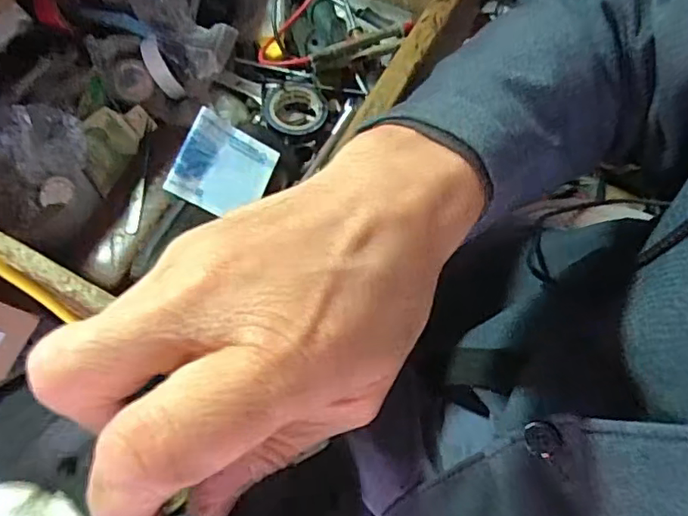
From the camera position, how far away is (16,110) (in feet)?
1.315

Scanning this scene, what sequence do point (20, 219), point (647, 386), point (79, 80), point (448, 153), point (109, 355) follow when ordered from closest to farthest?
1. point (109, 355)
2. point (448, 153)
3. point (647, 386)
4. point (20, 219)
5. point (79, 80)

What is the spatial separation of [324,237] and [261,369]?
0.052m

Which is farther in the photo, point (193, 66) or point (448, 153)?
point (193, 66)

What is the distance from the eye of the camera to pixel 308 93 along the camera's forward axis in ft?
1.647

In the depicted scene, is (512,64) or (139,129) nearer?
(512,64)

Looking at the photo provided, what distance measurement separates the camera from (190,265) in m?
0.163

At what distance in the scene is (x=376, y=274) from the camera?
17.7cm

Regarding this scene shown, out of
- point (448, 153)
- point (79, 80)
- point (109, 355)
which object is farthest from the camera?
point (79, 80)

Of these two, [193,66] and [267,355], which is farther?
[193,66]

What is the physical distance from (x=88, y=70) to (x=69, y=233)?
0.451 ft

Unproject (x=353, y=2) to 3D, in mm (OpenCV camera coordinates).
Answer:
(9, -242, 548)

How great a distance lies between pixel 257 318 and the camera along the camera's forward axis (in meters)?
0.151

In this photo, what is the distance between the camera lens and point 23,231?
0.424 meters

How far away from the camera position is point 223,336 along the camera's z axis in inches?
5.92

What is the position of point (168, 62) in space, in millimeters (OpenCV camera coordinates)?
(-151, -168, 497)

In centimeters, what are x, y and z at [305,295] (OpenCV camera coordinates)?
(-1.1, 1.0, 15.8)

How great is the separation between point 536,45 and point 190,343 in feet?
0.734

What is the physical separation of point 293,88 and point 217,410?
400 mm

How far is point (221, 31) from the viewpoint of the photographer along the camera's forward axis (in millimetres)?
472

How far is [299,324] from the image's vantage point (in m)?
0.151

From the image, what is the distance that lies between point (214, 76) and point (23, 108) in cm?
16.4

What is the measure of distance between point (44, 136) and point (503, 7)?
0.620 m
